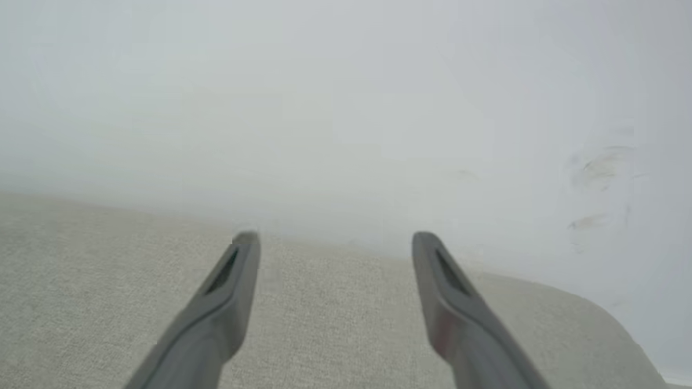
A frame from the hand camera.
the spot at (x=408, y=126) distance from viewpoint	0.569 meters
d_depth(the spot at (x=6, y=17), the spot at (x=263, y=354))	0.265 meters
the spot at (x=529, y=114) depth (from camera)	0.543 meters
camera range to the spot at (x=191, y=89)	0.580 meters
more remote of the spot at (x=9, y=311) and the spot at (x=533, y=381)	The spot at (x=9, y=311)
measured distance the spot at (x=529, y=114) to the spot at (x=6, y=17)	0.787 meters
